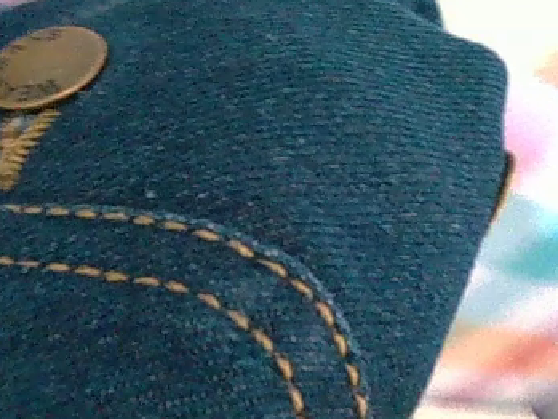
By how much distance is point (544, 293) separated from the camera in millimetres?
661

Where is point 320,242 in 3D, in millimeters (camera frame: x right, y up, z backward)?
(5, -4, -70)

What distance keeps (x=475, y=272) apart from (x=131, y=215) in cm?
57.0

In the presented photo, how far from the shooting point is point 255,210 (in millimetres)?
70

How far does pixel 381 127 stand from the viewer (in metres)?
0.08

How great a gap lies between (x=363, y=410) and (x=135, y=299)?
0.03 meters

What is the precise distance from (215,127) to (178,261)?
0.062 feet

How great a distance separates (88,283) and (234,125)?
2.6 centimetres

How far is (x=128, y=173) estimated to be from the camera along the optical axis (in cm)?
7.1

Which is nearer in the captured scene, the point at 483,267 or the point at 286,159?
the point at 286,159

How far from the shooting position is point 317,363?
6.4 cm

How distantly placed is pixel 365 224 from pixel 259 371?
0.02 metres

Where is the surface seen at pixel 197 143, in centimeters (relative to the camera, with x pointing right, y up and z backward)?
(-0.9, 0.8, -7.3)

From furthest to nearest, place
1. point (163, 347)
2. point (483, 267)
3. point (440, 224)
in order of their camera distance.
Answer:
point (483, 267), point (440, 224), point (163, 347)

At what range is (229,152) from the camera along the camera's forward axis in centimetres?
7.3

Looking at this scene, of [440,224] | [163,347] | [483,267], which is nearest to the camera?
[163,347]

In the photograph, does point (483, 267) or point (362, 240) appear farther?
point (483, 267)

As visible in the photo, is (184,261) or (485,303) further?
(485,303)

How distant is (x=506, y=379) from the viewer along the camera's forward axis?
2.748 feet

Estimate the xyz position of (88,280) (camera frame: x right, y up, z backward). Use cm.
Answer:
(-1.9, -0.7, -6.2)

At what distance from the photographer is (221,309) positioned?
6.1 cm

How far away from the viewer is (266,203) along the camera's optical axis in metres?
0.07

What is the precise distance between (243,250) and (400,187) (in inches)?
0.93
